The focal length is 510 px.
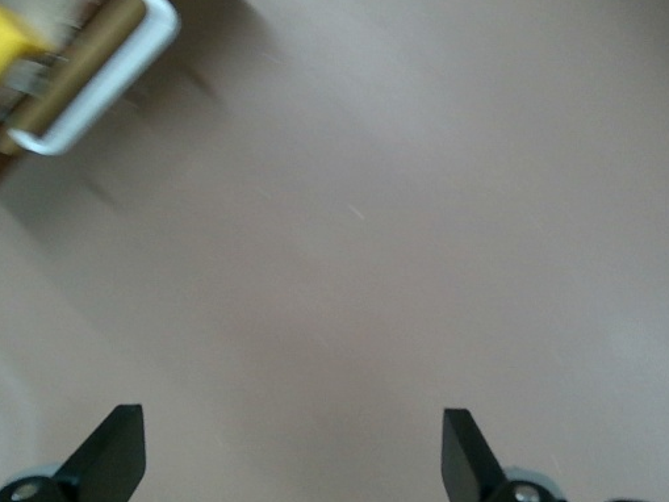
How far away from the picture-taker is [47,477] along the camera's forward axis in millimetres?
114

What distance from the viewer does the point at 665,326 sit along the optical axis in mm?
533

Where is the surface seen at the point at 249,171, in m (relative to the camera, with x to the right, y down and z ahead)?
(-0.094, -0.088, 0.558)

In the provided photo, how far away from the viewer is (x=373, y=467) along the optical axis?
0.575m

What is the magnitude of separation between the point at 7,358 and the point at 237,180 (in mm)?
353

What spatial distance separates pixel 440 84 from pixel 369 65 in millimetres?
78

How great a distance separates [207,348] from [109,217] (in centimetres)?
18.7

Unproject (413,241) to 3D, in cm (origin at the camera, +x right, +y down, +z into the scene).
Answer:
(8.5, -1.1, 54.8)

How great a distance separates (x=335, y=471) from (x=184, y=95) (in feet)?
1.488

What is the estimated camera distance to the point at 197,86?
0.554m

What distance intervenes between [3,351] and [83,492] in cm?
59.7

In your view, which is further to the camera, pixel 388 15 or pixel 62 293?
pixel 62 293

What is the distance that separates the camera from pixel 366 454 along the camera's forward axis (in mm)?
575

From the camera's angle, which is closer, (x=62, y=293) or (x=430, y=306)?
(x=430, y=306)

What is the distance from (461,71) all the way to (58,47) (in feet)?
1.263

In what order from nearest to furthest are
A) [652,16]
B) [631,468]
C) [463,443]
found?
1. [463,443]
2. [652,16]
3. [631,468]

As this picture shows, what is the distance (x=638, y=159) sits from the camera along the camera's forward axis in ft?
1.707

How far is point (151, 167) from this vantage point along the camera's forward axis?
56.7 centimetres

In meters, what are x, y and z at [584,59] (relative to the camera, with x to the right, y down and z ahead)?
(0.257, -0.197, 0.516)

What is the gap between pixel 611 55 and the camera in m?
0.513

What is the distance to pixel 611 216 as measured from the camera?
1.731ft

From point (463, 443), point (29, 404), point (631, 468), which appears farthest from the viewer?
point (29, 404)
